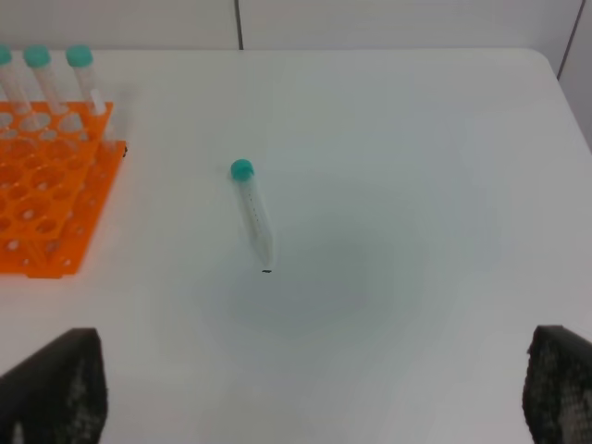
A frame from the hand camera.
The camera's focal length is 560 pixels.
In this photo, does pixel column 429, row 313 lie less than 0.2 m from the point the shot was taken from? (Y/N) N
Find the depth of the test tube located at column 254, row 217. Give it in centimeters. About 51.0 cm
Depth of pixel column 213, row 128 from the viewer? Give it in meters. About 0.602 m
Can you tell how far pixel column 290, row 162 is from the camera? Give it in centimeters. About 56.0 cm
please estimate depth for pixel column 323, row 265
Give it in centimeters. About 46.8 cm
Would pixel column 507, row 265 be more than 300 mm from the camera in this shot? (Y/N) Y
